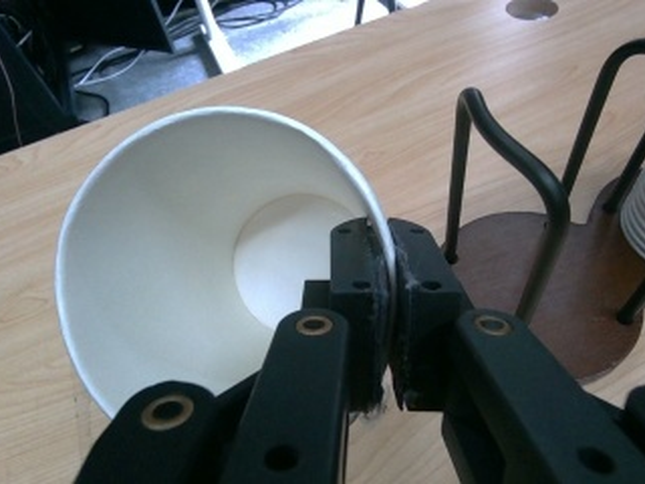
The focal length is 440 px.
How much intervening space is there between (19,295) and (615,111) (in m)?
0.45

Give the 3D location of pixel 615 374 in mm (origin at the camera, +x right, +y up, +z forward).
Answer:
(144, -65, 208)

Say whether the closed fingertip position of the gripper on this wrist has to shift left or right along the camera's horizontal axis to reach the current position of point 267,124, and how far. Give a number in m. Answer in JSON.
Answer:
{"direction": "left", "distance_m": 0.027}

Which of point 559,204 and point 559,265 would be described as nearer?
point 559,204

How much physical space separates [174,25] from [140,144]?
1.98 meters

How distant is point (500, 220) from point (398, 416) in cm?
13.1

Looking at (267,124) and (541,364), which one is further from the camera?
(267,124)

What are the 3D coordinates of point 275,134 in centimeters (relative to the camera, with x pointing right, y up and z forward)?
(-1.3, 3.0, 12.1)

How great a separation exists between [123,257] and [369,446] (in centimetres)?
14.2

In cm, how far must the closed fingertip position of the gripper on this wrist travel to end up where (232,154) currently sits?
6.2

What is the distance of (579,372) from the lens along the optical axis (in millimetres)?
201

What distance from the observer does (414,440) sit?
20.5 centimetres

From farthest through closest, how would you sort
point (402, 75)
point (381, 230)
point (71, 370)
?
point (402, 75), point (71, 370), point (381, 230)

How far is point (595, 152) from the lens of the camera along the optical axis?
0.983 ft

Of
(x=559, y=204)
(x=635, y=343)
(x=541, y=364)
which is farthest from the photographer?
(x=635, y=343)

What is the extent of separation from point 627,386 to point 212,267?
0.660 feet

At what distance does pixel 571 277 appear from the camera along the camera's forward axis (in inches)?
9.10

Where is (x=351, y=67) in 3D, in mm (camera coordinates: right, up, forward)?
(28, 165, 412)

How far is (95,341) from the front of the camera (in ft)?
0.41

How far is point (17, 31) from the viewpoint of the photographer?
55.53 inches

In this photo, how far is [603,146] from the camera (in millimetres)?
302

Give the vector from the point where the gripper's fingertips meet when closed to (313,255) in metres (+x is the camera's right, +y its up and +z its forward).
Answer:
(-0.017, 0.002, 0.061)

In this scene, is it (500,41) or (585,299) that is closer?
(585,299)

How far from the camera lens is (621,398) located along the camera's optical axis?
201 millimetres

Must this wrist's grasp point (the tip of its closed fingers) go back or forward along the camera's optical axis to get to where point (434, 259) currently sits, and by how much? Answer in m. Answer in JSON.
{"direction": "back", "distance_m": 0.023}

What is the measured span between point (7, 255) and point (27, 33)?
57.66 inches

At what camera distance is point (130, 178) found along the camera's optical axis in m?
0.13
